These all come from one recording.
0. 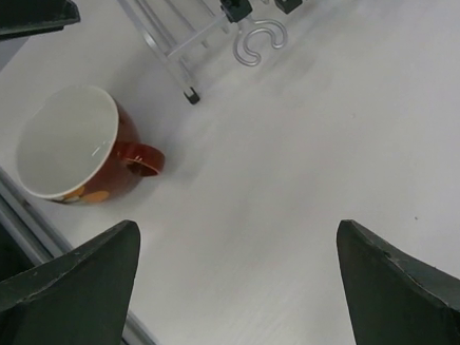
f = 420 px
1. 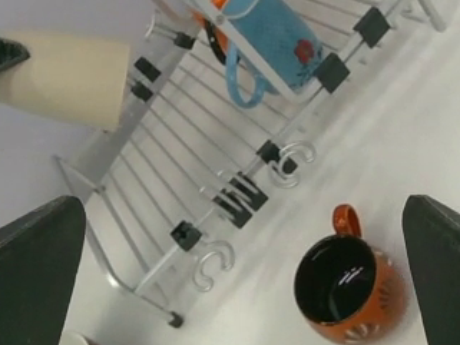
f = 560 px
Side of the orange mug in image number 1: right.
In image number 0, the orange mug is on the left.
